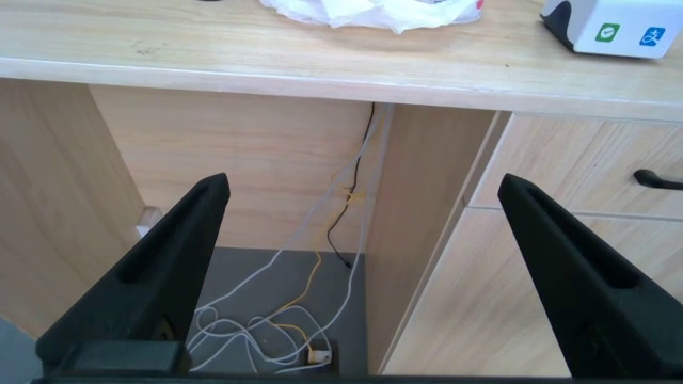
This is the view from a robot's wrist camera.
Input: Point [139, 259] or point [498, 316], which one's closer?
Output: point [139, 259]
Input: Point [364, 357] or point [451, 67], which one's closer?
Output: point [451, 67]
Input: Point [215, 306] or point [565, 268], which one's closer?
Output: point [565, 268]
Input: So how far away from us is point [48, 66] in this picture in m?
Output: 0.320
Input: What is the direct line distance between point [451, 67] and point [215, 306] in m?
Output: 1.074
Input: What is the true 3D distance from point [565, 268] to point [364, 357] in m?
Output: 1.093
